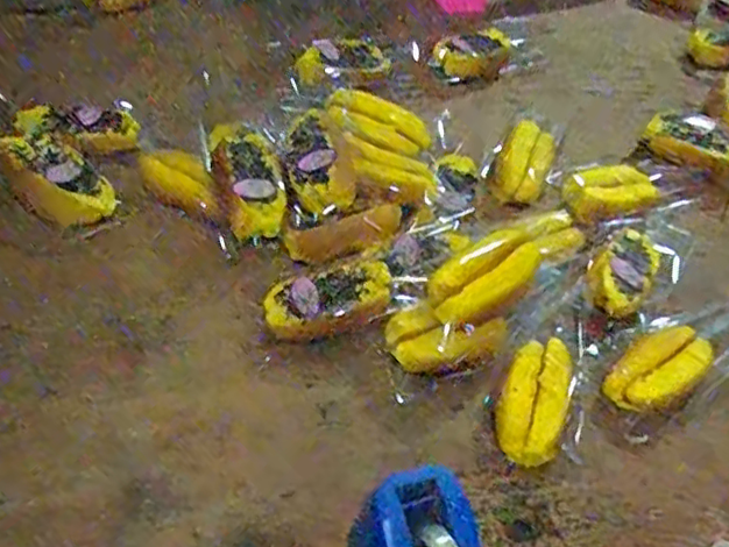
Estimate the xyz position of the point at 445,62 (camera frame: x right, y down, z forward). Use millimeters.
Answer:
(112, -292, 1007)

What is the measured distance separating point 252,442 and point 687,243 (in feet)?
1.875

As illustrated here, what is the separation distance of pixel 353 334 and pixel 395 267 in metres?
0.095

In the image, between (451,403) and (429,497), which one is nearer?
(429,497)

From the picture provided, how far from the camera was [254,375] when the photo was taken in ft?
2.175

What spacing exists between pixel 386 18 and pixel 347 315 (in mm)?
515

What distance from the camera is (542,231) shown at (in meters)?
0.792

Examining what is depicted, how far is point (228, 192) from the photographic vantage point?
745mm

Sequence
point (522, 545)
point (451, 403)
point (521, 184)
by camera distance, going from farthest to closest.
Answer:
point (521, 184)
point (451, 403)
point (522, 545)

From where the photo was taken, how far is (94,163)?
0.781 m

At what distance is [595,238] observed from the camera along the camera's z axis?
80.2cm

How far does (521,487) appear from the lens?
2.142ft

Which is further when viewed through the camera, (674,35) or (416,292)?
(674,35)

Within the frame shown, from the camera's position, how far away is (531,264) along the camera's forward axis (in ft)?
2.358

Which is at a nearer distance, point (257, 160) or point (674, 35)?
point (257, 160)

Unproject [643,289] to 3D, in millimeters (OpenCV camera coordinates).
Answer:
(293, 17, 766)

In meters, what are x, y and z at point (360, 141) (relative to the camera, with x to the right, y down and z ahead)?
(-0.004, -0.143, 0.787)

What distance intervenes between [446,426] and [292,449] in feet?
0.474

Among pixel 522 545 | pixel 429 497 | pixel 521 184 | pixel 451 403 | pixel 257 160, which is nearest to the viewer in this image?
pixel 429 497

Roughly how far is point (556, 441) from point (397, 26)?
2.053ft

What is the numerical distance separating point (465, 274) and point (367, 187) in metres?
0.139

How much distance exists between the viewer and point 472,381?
691 millimetres

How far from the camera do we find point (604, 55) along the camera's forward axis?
116.5cm
